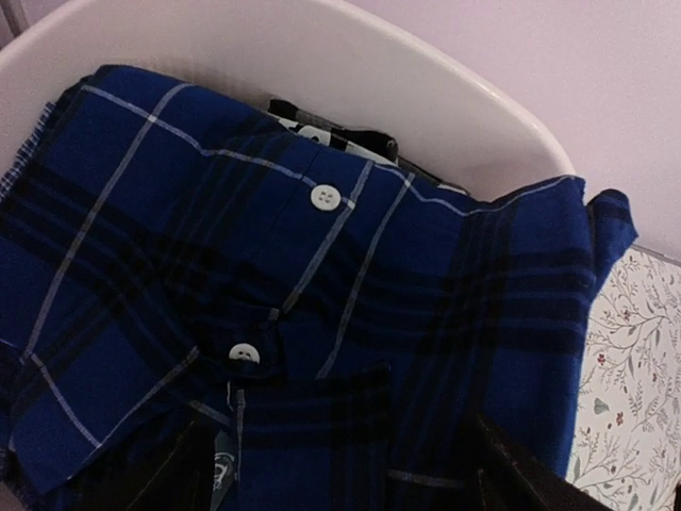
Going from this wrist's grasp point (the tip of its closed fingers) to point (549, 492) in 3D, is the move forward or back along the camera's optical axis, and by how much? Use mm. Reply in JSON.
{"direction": "back", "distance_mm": 43}

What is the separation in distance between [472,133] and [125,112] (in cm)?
17.4

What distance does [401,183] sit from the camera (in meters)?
0.172

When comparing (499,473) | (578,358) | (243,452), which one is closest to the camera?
(499,473)

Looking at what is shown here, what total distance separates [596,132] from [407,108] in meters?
0.208

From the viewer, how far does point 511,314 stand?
0.107 m

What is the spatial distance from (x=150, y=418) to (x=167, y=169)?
0.351ft

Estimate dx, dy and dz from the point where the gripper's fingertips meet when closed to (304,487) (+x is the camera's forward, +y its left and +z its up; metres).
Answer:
(0.014, 0.012, -0.030)

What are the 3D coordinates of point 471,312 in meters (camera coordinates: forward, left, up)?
(0.121, -0.048, -0.022)

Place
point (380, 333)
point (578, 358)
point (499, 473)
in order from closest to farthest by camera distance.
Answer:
point (499, 473) < point (578, 358) < point (380, 333)

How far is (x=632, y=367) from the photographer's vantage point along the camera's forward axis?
1.084 feet

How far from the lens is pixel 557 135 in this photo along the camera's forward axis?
0.889 feet

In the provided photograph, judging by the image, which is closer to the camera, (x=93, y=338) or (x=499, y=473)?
(x=499, y=473)

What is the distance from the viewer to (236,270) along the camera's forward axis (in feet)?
0.451

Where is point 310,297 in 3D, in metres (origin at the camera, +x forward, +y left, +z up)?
(0.141, 0.011, -0.018)

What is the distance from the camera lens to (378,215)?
16.2 cm

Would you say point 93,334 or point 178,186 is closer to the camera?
point 93,334

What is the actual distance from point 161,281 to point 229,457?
0.075 metres

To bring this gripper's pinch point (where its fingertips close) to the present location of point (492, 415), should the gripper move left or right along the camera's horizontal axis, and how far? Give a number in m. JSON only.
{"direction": "right", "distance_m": 0.045}

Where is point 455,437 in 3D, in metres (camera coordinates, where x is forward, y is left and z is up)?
(0.096, -0.036, -0.056)

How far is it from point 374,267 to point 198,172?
3.47 inches

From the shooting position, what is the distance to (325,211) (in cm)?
14.8

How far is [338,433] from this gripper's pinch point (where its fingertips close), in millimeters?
27

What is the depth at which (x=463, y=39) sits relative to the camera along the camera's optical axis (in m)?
0.205

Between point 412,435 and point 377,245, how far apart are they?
0.084 metres

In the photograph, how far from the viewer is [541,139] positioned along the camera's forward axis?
15.7cm

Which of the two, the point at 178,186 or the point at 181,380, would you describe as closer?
the point at 181,380
